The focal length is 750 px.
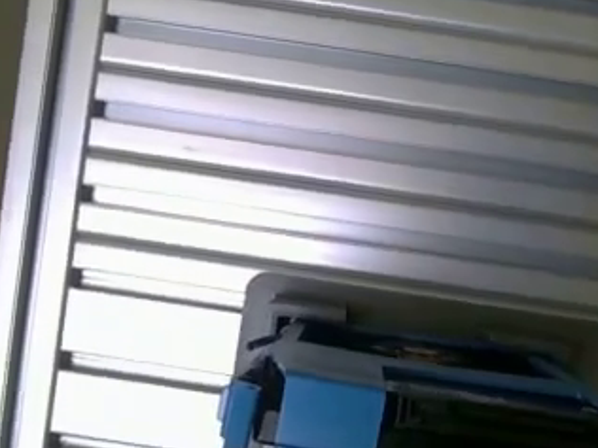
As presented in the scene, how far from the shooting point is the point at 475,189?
33.5cm

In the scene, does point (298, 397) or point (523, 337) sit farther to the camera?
point (523, 337)

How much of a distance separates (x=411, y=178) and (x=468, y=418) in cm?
16.5

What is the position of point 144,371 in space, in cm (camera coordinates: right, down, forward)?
(-7.1, 6.8, 34.6)

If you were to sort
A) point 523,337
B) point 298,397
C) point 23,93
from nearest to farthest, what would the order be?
1. point 298,397
2. point 523,337
3. point 23,93

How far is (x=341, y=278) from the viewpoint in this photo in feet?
1.113

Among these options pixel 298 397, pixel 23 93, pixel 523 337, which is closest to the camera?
pixel 298 397

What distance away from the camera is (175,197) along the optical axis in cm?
34.8

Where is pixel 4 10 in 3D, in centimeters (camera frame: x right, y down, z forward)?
(-44.8, -32.5, 119.7)

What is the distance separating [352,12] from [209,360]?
171 mm

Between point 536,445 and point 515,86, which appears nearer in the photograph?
point 536,445

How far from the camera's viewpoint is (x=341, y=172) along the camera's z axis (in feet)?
1.119

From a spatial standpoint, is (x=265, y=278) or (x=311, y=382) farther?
(x=265, y=278)

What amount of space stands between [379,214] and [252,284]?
0.065 meters

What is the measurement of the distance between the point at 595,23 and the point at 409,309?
0.153 metres

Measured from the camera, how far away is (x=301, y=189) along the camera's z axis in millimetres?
342

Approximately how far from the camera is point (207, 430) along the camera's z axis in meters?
0.342

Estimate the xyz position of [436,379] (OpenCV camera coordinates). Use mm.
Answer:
(39, 44, 207)

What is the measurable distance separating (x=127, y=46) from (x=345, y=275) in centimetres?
14.4

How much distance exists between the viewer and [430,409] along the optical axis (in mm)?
189

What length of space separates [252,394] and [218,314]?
15.9 cm

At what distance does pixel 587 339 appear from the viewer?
32.5cm

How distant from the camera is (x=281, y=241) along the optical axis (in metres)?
0.342
